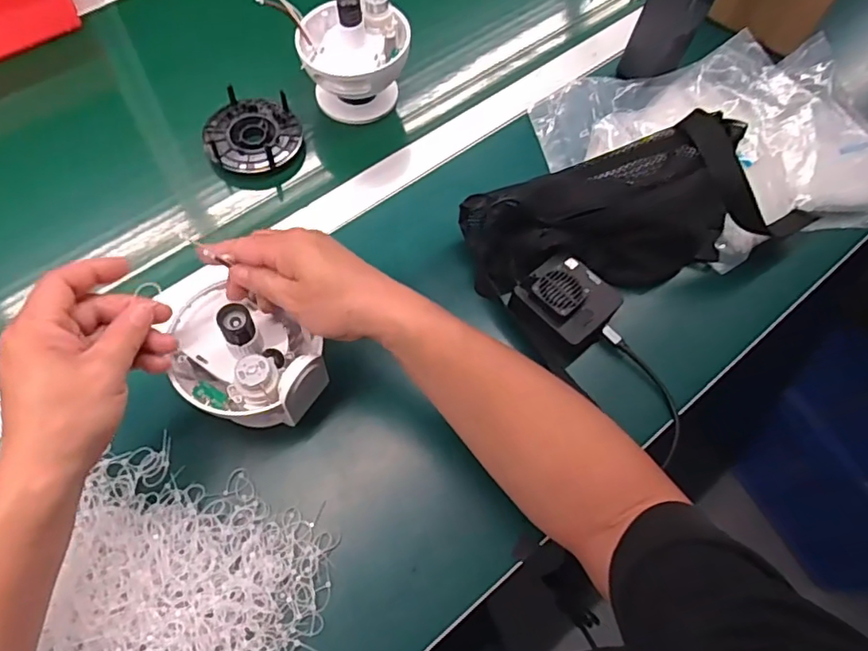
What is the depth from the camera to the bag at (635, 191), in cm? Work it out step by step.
Edge pixels: (473, 277), (745, 175)
Real size across the line of sight ≈ 27.9 cm
Apparent size = √((745 − 473)² + (277 − 175)²) = 290 px
Focal length ≈ 560 px
Depth = focal length × real size / apparent size = 560 × 27.9 / 290 = 53.9 cm
